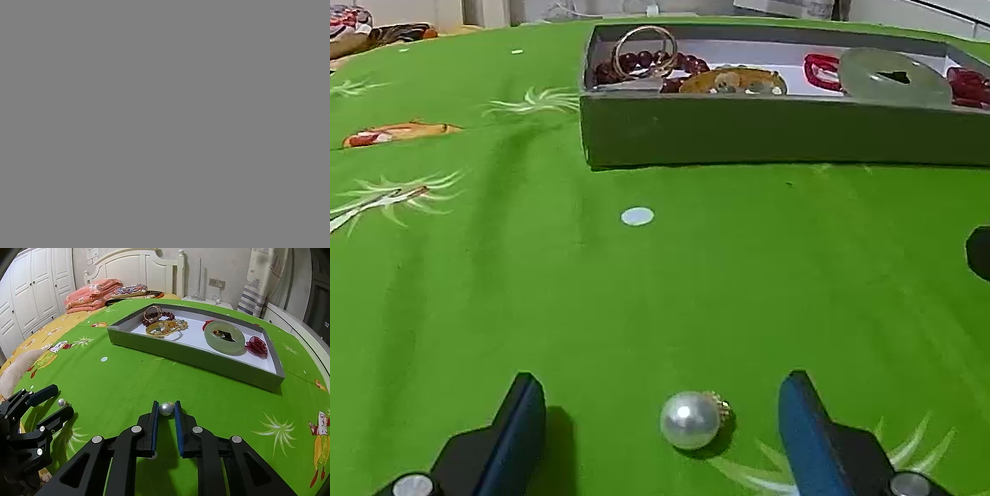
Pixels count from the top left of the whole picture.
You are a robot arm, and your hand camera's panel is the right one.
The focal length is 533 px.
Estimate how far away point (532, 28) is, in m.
0.494
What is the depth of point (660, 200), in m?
0.210
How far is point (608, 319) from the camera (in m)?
0.155
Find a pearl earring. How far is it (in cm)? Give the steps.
Location: (689, 421)
Edge pixels: (671, 444), (713, 393)
Size in pixels = sqrt((713 - 671)^2 + (444 - 393)^2) = 66 px
Real size: about 1.5 cm
Depth = focal length * real size / size in pixels = 533 * 1.5 / 66 = 12.1 cm
